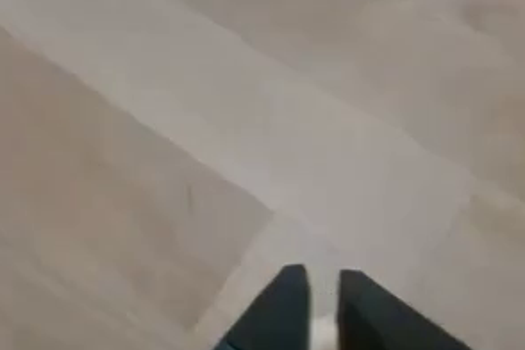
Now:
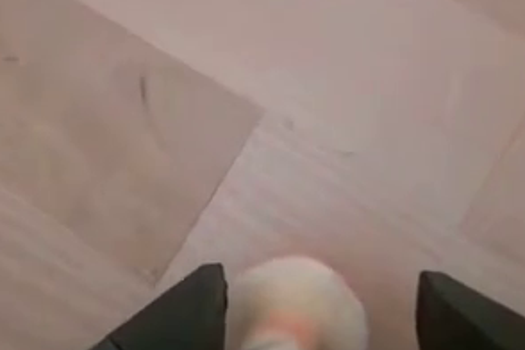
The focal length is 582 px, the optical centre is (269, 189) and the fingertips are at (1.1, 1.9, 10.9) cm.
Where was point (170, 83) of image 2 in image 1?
[209, 190]
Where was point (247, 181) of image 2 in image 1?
[257, 260]
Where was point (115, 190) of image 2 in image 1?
[166, 263]
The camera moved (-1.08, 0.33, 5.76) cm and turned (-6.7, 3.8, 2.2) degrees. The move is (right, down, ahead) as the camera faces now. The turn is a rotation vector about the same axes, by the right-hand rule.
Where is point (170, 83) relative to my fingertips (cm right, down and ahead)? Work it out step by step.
In image 1: (209, 190)
Lens distortion: small
Corrected for the turn = (209, 190) rotated by (6.7, -3.8, -2.2) degrees = (168, 124)
Disparity in y = 124 - 83 = 41 px
Pixels from centre = 124 - 189 = -65 px
Depth = (focal length * move down - pixels from centre * move ahead) / disparity = (582 * 0.33 - (-65) * 5.76) / 41 = (192.06 - (-374.4)) / 41 = 566.46 / 41 = 13.8 cm
Right of the camera = (x - centre x) * depth / focal length = (170 - 269) * 13.8 / 582 = -2.3 cm
Down from the camera = (y - centre y) * depth / focal length = (83 - 189) * 13.8 / 582 = -2.5 cm
From the fingertips = (right, down, depth) - fingertips = (-2.3, -2.5, 13.8) - (1.1, 1.9, 10.9) = (-3.4, -4.4, 2.9) cm
Would closing now pinch that exact spot? no
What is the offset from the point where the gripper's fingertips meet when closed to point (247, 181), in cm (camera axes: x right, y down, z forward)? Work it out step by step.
In image 1: (257, 260)
Lens distortion: small
Corrected for the turn = (257, 260) rotated by (6.7, -3.8, -2.2) degrees = (220, 193)
Disparity in x = 220 - 247 = -27 px
Pixels from centre = 220 - 269 = -49 px
Depth = (focal length * move right - pixels from centre * move ahead) / disparity = (582 * (-1.08) - (-49) * 5.76) / (-27) = (-628.56 - (-282.24)) / (-27) = -346.32 / (-27) = 12.8 cm
Right of the camera = (x - centre x) * depth / focal length = (247 - 269) * 12.8 / 582 = -0.5 cm
Down from the camera = (y - centre y) * depth / focal length = (181 - 189) * 12.8 / 582 = -0.2 cm
From the fingertips = (right, down, depth) - fingertips = (-0.5, -0.2, 12.8) - (1.1, 1.9, 10.9) = (-1.6, -2.1, 1.9) cm
Would closing now pinch that exact spot? no
